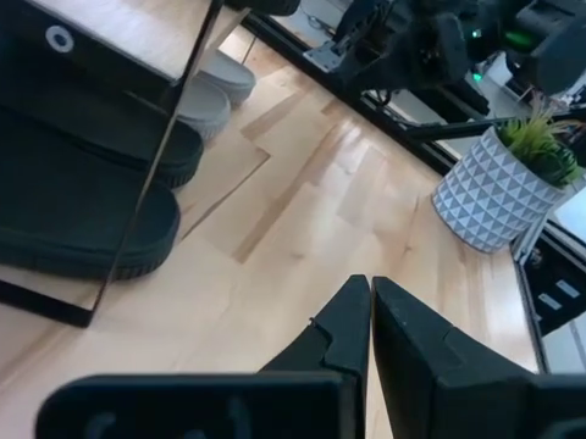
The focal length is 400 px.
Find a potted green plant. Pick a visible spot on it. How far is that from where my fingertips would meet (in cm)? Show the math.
Where the fingertips would meet: at (371, 292), depth ≈ 11.0 cm
Potted green plant: at (499, 188), depth ≈ 53.1 cm
Forward = object depth - fingertip depth = 53.1 - 11.0 = 42.1 cm
Right of the fingertips ≈ 21.3 cm
Down from the fingertips ≈ -6.6 cm
Distance = √(forward² + right² + down²) = √(42.1² + 21.3² + (-6.6)²) = 47.6 cm
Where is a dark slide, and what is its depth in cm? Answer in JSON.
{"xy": [39, 200], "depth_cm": 22.2}
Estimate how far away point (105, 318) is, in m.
0.22
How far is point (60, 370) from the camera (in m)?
0.19
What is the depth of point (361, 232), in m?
0.45
